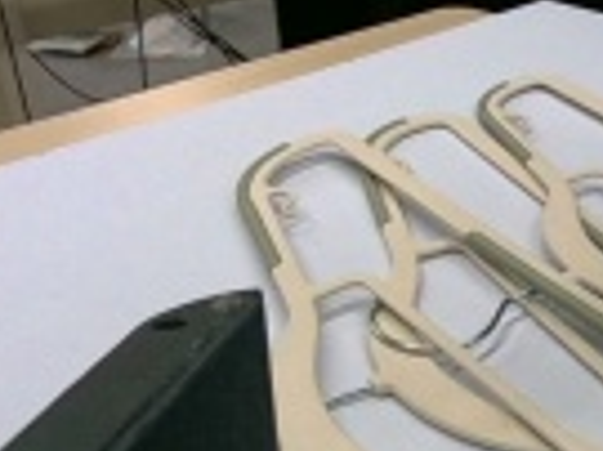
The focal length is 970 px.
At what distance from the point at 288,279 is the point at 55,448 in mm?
316

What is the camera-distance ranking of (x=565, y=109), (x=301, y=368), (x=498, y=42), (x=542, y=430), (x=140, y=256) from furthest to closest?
(x=498, y=42), (x=565, y=109), (x=140, y=256), (x=301, y=368), (x=542, y=430)

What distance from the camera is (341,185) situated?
472 mm

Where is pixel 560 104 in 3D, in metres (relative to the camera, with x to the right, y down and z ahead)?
(0.147, -0.070, 0.543)

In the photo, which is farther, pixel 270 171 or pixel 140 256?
pixel 270 171

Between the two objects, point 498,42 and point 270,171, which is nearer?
point 270,171

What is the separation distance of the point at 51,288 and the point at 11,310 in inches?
0.73

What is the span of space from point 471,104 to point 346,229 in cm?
15.8

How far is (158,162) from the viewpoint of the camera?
0.51 meters

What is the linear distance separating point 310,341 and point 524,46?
1.159ft

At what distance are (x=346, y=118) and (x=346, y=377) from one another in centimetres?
23.6

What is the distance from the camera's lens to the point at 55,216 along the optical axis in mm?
467

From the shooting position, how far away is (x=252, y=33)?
214.0 centimetres

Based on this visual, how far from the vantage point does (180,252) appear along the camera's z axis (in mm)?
426

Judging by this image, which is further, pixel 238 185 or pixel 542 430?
pixel 238 185

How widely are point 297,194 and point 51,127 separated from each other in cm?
21.3

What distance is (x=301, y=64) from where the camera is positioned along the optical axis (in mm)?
691

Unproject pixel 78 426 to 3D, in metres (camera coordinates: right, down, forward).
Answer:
(-0.016, 0.015, 0.079)

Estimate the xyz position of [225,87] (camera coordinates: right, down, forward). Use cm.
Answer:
(-4.4, -8.8, 66.3)

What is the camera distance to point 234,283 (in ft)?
1.31

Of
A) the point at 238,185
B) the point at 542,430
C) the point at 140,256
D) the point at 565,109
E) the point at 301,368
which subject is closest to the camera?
the point at 542,430

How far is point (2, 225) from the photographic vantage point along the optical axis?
1.518 ft

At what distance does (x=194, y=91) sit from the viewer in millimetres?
664
